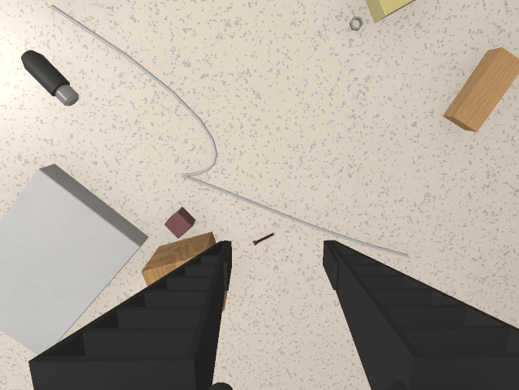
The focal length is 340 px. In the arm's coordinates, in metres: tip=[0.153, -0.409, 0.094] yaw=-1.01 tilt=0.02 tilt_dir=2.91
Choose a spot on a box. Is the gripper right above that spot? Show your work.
Box: pixel (57, 257)
Going straight down, the gripper lands at: (268, 175)
Error right in the image ≈ -0.196 m
Error up in the image ≈ -0.071 m
Image right, in the arm's axes = (cos(yaw), sin(yaw)) = (cos(-1.01), sin(-1.01)) = (0.532, -0.847)
Image up, in the arm's axes = (-sin(yaw), cos(yaw)) = (0.847, 0.532)
Move = error right × image right + error up × image up = -0.196 × (0.532, -0.847) + (-0.071) × (0.847, 0.532) = (-0.164, 0.128) m
New position = tip + move = (0.153, -0.409) + (-0.164, 0.128) = (-0.011, -0.281) m
Length of the move = √((-0.164)² + 0.128²) = 0.208 m
Lined up (within 0.02 m)? 0.208 ≥ 0.02, so no
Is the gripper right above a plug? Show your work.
Plug: pixel (49, 77)
Going straight down, the gripper lands at: (268, 175)
Error right in the image ≈ -0.182 m
Error up in the image ≈ 0.087 m
Image right, in the arm's axes = (cos(yaw), sin(yaw)) = (cos(-1.01), sin(-1.01)) = (0.532, -0.847)
Image up, in the arm's axes = (-sin(yaw), cos(yaw)) = (0.847, 0.532)
Move = error right × image right + error up × image up = -0.182 × (0.532, -0.847) + 0.087 × (0.847, 0.532) = (-0.023, 0.200) m
New position = tip + move = (0.153, -0.409) + (-0.023, 0.200) = (0.130, -0.209) m
Length of the move = √((-0.023)² + 0.200²) = 0.201 m
Lined up (within 0.02 m)? 0.201 ≥ 0.02, so no
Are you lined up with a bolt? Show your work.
Bolt: pixel (263, 239)
Going straight down, the gripper lands at: (268, 175)
Error right in the image ≈ -0.005 m
Error up in the image ≈ -0.063 m
Image right, in the arm's axes = (cos(yaw), sin(yaw)) = (cos(-1.01), sin(-1.01)) = (0.532, -0.847)
Image up, in the arm's axes = (-sin(yaw), cos(yaw)) = (0.847, 0.532)
Move = error right × image right + error up × image up = -0.005 × (0.532, -0.847) + (-0.063) × (0.847, 0.532) = (-0.056, -0.029) m
New position = tip + move = (0.153, -0.409) + (-0.056, -0.029) = (0.097, -0.438) m
Length of the move = √((-0.056)² + (-0.029)²) = 0.063 m
Lined up (within 0.02 m)? 0.063 ≥ 0.02, so no
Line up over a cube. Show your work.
Cube: pixel (180, 223)
Going straight down, the gripper lands at: (268, 175)
Error right in the image ≈ -0.082 m
Error up in the image ≈ -0.040 m
Image right, in the arm's axes = (cos(yaw), sin(yaw)) = (cos(-1.01), sin(-1.01)) = (0.532, -0.847)
Image up, in the arm's axes = (-sin(yaw), cos(yaw)) = (0.847, 0.532)
Move = error right × image right + error up × image up = -0.082 × (0.532, -0.847) + (-0.040) × (0.847, 0.532) = (-0.078, 0.048) m
New position = tip + move = (0.153, -0.409) + (-0.078, 0.048) = (0.075, -0.361) m
Length of the move = √((-0.078)² + 0.048²) = 0.092 m
Lined up before the move (within 0.02 m)? 0.092 ≥ 0.02, so no
